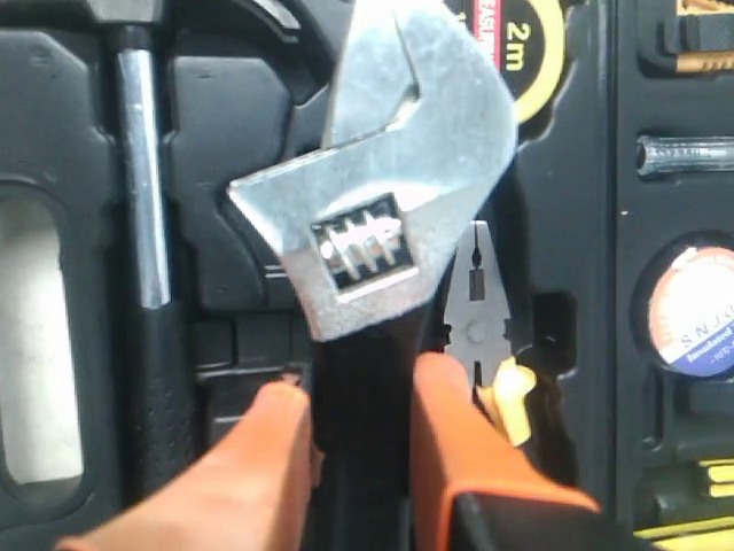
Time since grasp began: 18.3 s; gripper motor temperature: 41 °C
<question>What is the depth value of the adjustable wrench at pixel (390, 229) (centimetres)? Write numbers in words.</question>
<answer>Ten centimetres</answer>
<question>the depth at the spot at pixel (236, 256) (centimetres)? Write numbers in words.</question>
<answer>Seventeen centimetres</answer>
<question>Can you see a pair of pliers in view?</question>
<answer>Yes, there is a pair.</answer>
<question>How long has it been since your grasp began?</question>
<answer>It has been 18.3 seconds since my grasp began.</answer>
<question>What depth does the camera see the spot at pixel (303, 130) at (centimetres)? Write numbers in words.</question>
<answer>Eighteen centimetres</answer>
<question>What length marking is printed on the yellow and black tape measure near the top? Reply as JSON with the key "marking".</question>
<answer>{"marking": "2m"}</answer>
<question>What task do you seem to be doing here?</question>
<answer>I seem to be picking up an adjustable wrench from a tool case or putting it back.</answer>
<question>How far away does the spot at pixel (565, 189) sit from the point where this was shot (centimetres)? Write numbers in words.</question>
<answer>Twenty centimetres</answer>
